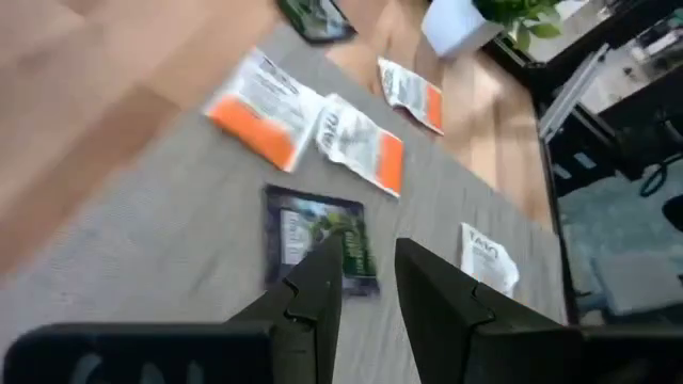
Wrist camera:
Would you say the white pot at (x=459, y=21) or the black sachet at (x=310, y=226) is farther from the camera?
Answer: white pot
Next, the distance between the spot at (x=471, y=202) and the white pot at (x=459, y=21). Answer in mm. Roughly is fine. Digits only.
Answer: 220
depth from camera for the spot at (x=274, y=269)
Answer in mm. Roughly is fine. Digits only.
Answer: 191
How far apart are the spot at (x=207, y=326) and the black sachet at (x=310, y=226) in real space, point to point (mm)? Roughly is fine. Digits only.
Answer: 181
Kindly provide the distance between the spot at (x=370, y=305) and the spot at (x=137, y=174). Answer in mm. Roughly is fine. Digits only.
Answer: 152
